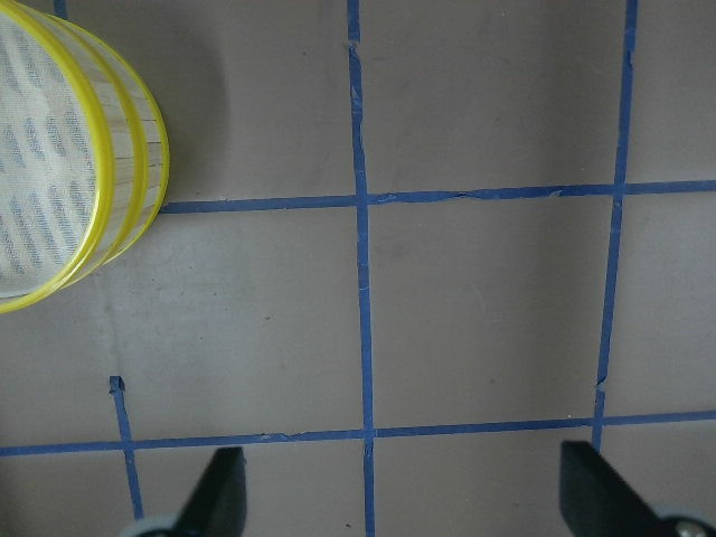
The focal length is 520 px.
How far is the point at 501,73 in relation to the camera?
0.447 metres

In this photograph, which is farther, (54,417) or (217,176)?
(54,417)

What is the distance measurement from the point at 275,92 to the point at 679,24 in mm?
352

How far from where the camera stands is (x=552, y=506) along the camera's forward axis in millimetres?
559

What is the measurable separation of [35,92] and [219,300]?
0.733 feet

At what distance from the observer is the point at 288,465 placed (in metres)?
0.539

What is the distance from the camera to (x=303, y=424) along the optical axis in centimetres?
52.8

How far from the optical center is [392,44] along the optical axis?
0.441 meters

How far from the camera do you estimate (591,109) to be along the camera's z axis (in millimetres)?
458

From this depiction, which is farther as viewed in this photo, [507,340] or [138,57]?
[507,340]

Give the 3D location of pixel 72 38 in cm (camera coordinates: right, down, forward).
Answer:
(-19.9, -15.9, 35.8)

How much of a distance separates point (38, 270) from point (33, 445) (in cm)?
24.5

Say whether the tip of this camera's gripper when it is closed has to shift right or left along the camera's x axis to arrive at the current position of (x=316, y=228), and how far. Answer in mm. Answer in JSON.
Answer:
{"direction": "left", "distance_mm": 53}

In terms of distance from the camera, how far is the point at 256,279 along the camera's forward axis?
1.607 ft

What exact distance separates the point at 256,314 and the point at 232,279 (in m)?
0.042

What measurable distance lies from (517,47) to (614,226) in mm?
186

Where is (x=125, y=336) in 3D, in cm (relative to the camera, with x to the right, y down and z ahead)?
(-22.5, 6.5, 50.0)

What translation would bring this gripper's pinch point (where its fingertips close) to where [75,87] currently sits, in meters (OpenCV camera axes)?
(-0.191, -0.171, 0.166)

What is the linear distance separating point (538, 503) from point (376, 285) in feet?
0.991

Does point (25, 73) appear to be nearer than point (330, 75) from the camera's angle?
Yes

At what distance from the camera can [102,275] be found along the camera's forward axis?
485 mm

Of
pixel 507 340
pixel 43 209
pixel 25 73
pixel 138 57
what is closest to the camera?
pixel 25 73

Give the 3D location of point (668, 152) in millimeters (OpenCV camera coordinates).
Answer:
(279, -105, 470)

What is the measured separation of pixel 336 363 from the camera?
513 mm

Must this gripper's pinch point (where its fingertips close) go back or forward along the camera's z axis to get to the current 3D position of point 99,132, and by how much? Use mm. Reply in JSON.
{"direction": "forward", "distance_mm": 175}

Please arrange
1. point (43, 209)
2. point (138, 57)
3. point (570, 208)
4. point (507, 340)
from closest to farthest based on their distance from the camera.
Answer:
point (43, 209) < point (138, 57) < point (570, 208) < point (507, 340)

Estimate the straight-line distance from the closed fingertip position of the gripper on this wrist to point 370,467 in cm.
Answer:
41.0
